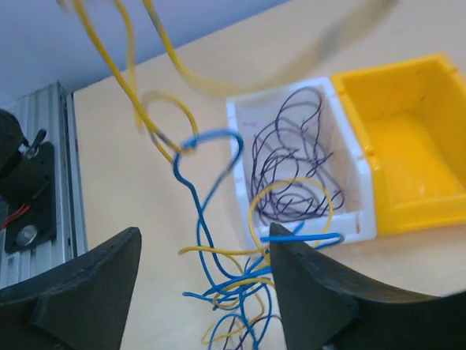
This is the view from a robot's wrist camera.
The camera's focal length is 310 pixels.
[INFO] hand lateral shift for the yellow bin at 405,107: 24 centimetres right.
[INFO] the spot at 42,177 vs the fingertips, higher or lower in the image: Higher.
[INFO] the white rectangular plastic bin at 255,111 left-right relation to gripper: Right.
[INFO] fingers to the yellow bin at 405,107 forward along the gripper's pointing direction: 24 centimetres.
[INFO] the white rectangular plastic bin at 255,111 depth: 37 centimetres.
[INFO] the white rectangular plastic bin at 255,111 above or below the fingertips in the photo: Above.
